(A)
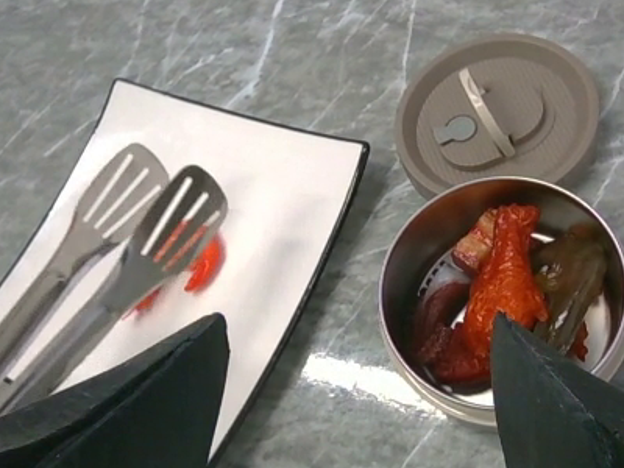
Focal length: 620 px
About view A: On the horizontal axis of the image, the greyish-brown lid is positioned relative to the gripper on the right.
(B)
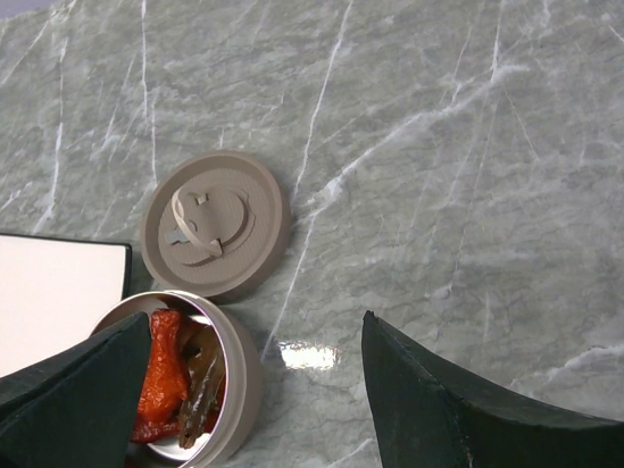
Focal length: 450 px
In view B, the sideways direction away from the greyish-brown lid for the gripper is right.
